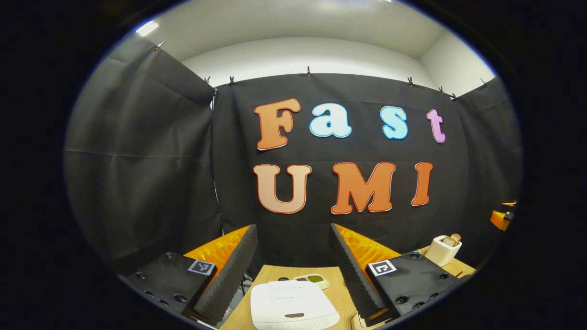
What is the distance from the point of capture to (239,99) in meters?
0.825

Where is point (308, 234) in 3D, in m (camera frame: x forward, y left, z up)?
(0.777, -0.083, -0.439)

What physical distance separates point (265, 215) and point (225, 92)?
91.2 centimetres

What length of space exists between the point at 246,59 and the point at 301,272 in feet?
5.158

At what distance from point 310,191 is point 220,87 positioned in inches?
37.50

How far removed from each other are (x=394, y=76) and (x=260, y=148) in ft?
3.576

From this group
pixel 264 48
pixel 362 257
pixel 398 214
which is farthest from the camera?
pixel 264 48

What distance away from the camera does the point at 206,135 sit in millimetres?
804

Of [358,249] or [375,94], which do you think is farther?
[375,94]

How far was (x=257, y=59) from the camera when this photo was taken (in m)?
0.807

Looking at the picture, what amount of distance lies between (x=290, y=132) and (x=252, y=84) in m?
0.450

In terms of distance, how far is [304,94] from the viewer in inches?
30.89

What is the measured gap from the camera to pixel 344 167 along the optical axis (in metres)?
0.732

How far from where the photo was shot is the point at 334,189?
75.3 centimetres

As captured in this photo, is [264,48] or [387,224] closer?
[387,224]

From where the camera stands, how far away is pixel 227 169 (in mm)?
849

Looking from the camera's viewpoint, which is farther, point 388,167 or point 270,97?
point 270,97

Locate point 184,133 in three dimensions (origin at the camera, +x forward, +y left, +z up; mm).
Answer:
(627, 553, 178)

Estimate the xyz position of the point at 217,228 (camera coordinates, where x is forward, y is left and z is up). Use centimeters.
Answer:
(83.0, 48.5, -46.6)

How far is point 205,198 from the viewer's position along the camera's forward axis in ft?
2.527

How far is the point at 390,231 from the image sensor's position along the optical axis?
0.668 meters

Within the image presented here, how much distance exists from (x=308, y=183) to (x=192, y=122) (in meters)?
0.735

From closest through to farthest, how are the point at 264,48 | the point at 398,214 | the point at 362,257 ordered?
the point at 362,257 < the point at 398,214 < the point at 264,48
